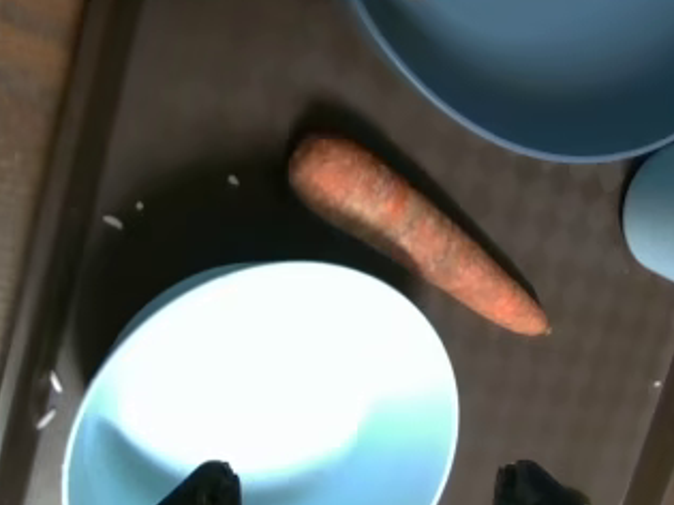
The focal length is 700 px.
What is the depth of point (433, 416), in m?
0.229
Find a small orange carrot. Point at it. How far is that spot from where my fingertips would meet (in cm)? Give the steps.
Where the fingertips would meet: at (356, 498), depth: about 9.5 cm
Small orange carrot: at (345, 185), depth: about 21.9 cm
Forward = object depth - fingertip depth = 21.9 - 9.5 = 12.4 cm
Right of the fingertips: about -0.5 cm
Down from the fingertips: about -5.5 cm
Straight-line distance = sqrt(forward^2 + right^2 + down^2) = sqrt(12.4^2 + (-0.5)^2 + (-5.5)^2) = 13.6 cm
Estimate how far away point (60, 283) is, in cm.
21.1
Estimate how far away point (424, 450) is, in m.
0.235
